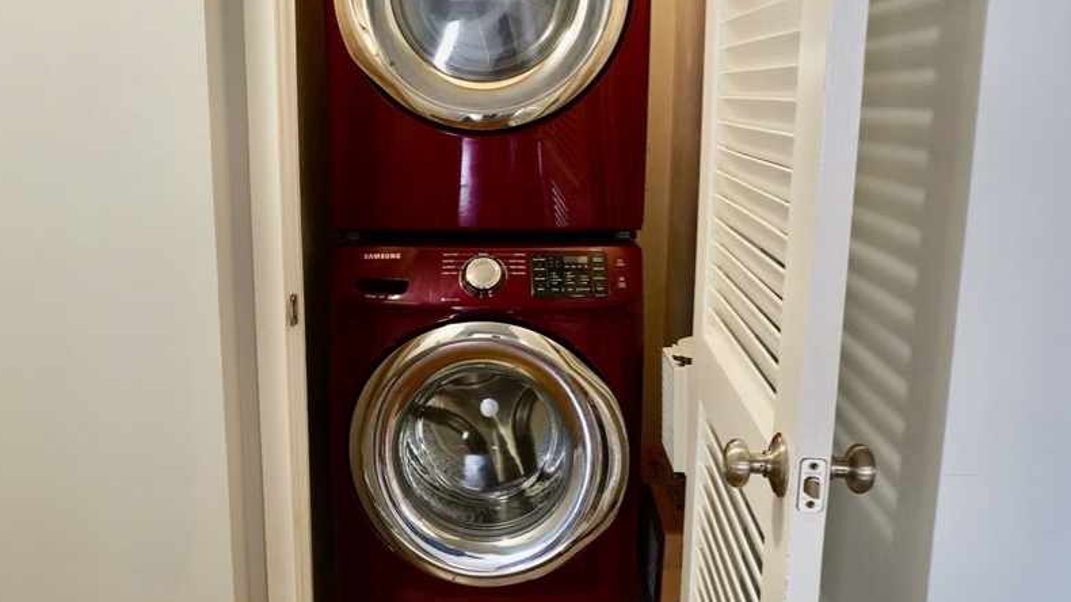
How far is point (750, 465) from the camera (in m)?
0.972
